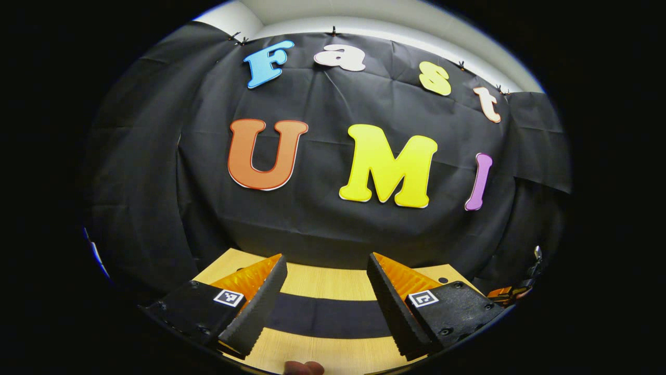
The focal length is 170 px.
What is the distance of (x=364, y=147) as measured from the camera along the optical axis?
1.803 ft

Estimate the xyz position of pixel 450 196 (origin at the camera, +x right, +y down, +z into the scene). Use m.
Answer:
(0.513, 0.033, 0.586)

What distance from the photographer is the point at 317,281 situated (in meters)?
0.55

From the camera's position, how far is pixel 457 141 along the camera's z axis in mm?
541

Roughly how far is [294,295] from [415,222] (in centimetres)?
55.1

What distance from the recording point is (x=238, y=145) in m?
0.56

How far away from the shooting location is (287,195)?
588 millimetres

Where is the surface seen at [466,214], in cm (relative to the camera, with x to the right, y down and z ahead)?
(65.0, 13.4, 60.4)

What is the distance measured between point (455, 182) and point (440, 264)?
0.51 meters

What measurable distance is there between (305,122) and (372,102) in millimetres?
259

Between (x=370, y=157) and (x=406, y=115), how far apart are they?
0.24 metres

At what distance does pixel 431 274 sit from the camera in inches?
22.78

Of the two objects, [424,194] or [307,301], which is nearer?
[307,301]

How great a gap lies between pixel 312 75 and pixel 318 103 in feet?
0.54

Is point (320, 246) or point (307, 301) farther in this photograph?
point (320, 246)

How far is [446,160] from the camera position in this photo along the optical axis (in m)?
0.56

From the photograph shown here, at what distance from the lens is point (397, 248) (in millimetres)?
633

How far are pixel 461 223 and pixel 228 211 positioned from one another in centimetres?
106.0

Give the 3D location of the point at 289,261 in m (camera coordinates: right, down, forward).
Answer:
(-0.183, 0.353, 0.644)

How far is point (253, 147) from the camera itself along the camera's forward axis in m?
0.57

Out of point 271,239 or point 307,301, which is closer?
point 307,301
